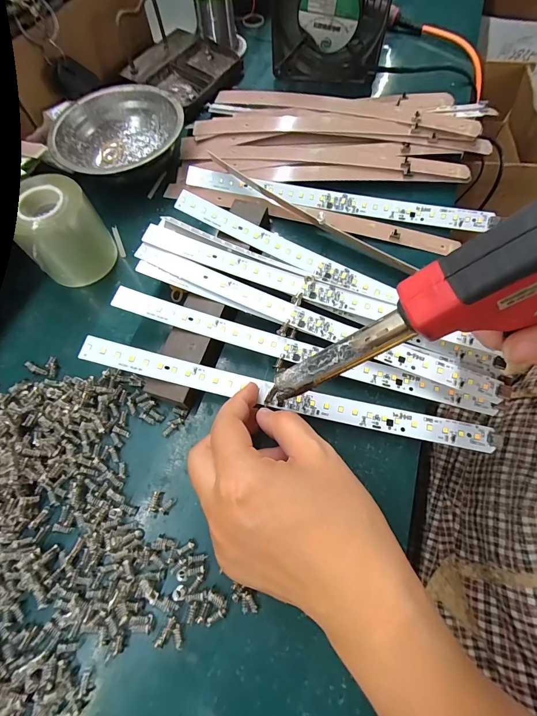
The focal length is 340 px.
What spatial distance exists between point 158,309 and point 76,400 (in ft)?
0.291

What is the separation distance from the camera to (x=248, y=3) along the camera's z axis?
1.453 feet

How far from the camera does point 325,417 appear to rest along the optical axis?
0.767 ft

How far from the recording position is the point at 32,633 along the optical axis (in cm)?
19.5

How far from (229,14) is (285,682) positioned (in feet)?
2.065

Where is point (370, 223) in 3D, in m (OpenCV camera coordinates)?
(0.093, -0.122, 0.307)

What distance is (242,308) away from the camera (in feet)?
0.853

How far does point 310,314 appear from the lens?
0.835 feet

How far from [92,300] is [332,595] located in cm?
27.6

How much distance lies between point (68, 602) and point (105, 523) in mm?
45

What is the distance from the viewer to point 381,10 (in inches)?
17.05

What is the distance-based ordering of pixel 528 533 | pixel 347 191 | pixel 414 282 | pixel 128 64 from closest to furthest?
pixel 414 282
pixel 528 533
pixel 347 191
pixel 128 64

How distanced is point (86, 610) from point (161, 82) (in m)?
0.514

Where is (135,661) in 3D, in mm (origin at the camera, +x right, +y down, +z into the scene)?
(-75, 172, 191)

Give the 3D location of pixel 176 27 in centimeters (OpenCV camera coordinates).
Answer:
(-11.6, -41.5, 42.4)

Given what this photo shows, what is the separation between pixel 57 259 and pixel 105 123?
0.645 ft

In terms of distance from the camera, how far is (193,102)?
0.385 meters

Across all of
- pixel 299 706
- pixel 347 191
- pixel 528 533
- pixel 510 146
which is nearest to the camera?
pixel 299 706

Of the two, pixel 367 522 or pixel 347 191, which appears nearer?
pixel 367 522

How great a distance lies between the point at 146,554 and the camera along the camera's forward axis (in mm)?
208

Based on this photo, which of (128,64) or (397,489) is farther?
(128,64)

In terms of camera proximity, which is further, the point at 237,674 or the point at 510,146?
the point at 510,146

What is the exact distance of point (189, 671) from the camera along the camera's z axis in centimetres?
18.8
